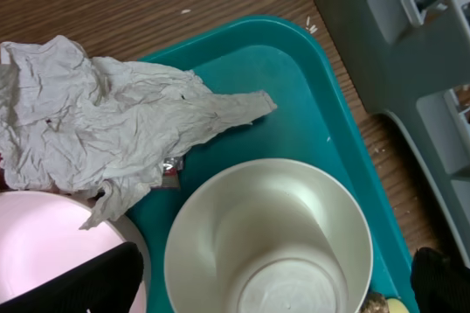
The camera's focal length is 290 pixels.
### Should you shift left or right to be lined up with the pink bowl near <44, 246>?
Hmm, left.

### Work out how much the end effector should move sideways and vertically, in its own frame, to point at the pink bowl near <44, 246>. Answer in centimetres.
You'd move 15.3 centimetres to the left and 6.2 centimetres down.

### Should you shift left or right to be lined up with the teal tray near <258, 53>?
Hmm, left.

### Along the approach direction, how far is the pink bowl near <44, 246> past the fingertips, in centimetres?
7.0 centimetres ahead.

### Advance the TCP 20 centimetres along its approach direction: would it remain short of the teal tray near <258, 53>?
nope

